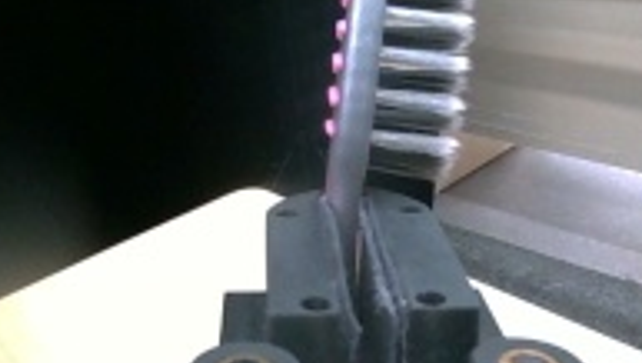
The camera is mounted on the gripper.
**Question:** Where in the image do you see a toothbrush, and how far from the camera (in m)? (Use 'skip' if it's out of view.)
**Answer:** (370, 94), 0.098m

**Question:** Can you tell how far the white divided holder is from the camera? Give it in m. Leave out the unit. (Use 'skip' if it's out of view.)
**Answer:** skip

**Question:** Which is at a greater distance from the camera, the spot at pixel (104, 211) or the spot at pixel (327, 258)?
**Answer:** spot at pixel (104, 211)

